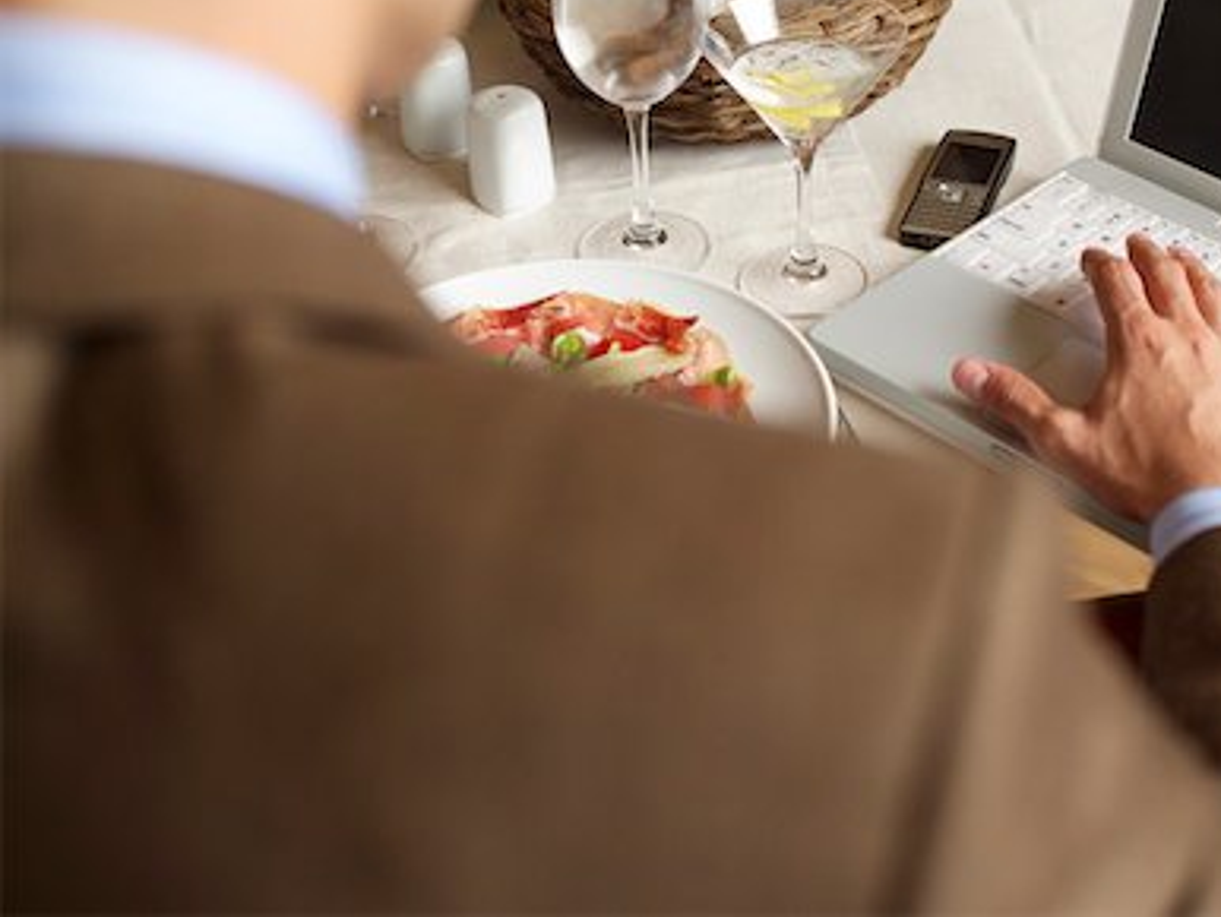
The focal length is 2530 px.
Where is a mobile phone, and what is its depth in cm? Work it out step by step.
Position in the image: (956, 188)
Edges: (909, 245), (997, 134)
Apparent span = sqrt((997 - 909)**2 + (245 - 134)**2) = 142 px
Physical span ~ 8.4 cm
Depth = focal length * physical span / apparent span = 2530 * 8.4 / 142 = 149.7 cm
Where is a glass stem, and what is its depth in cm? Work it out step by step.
Position in the image: (640, 184)
Edges: (637, 109), (646, 248)
Apparent span = sqrt((646 - 637)**2 + (248 - 109)**2) = 139 px
Physical span ~ 8.3 cm
Depth = focal length * physical span / apparent span = 2530 * 8.3 / 139 = 151.1 cm
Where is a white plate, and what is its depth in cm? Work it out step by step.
Position in the image: (684, 295)
Edges: (425, 289), (830, 381)
Apparent span = sqrt((830 - 425)**2 + (381 - 289)**2) = 415 px
Physical span ~ 22.4 cm
Depth = focal length * physical span / apparent span = 2530 * 22.4 / 415 = 136.6 cm
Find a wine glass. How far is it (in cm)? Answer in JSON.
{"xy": [801, 112], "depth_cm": 140.6}
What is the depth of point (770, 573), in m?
0.825
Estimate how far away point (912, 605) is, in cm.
82.0
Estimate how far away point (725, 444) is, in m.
0.843
